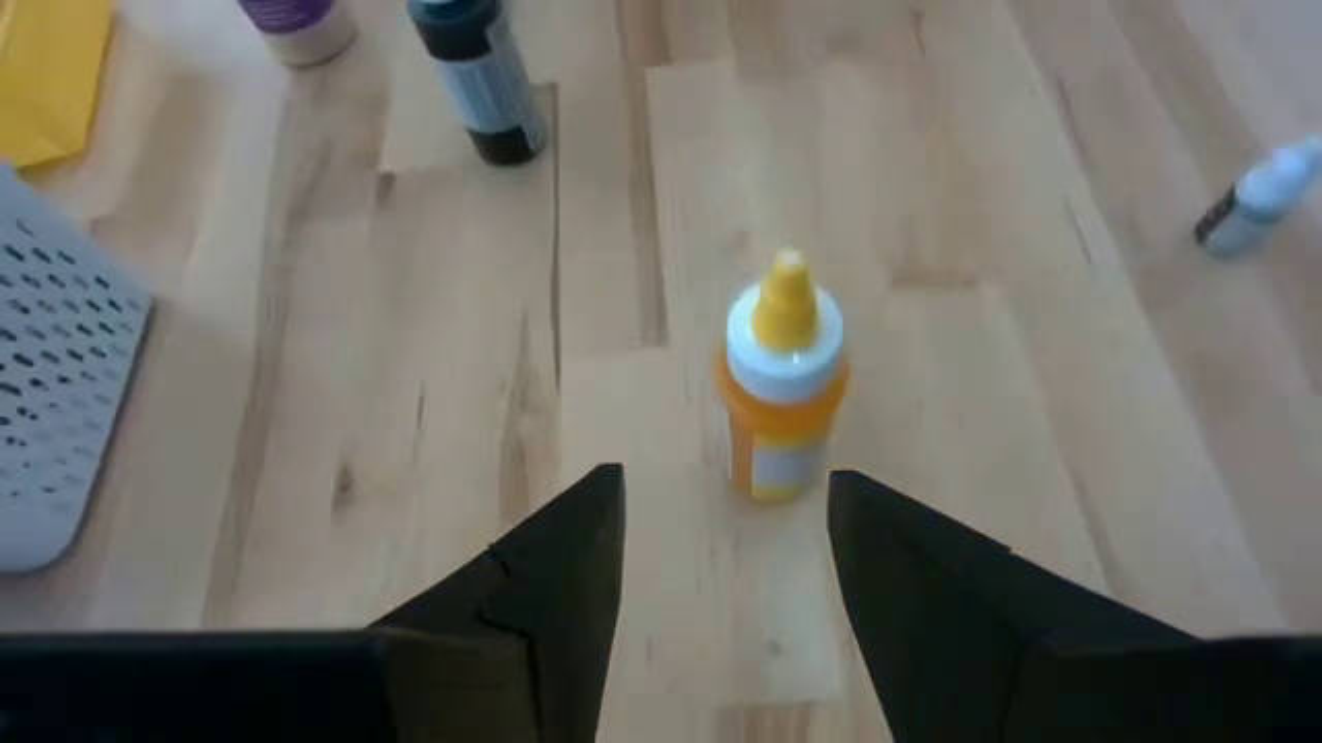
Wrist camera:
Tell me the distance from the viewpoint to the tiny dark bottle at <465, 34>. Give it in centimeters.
Looks like 24.9 centimeters.

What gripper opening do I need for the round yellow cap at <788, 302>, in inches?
I'd say 0.5 inches.

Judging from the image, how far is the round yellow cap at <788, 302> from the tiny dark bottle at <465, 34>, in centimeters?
Roughly 18.7 centimeters in a straight line.

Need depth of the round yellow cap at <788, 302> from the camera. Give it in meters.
Approximately 0.139 meters.

